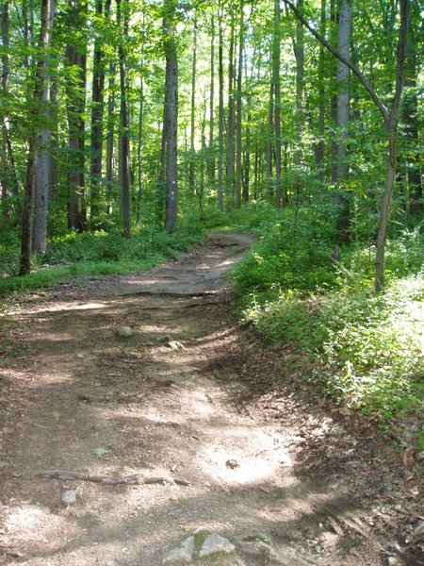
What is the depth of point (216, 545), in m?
2.924
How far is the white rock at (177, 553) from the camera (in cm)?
282.4
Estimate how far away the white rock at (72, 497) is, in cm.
334.6
